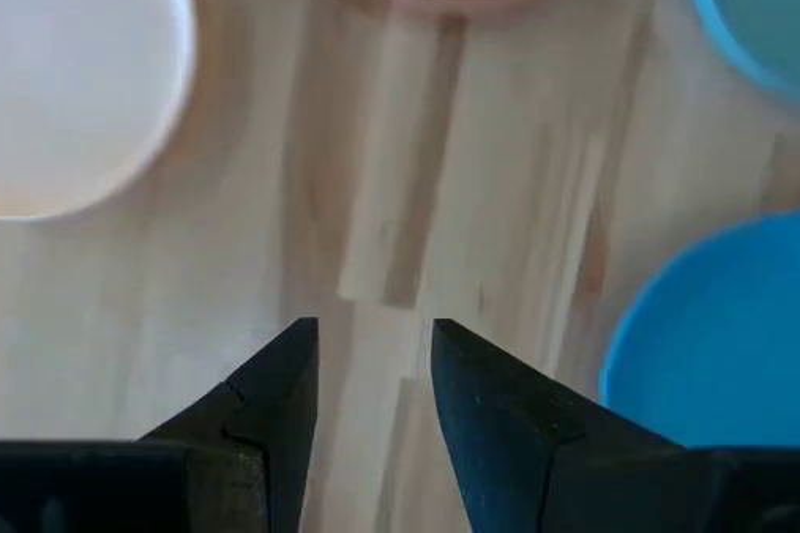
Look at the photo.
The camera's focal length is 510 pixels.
TCP delta to the blue plate at (x=720, y=369) (millimetres; positive means right and down and forward): 212, 108, 156
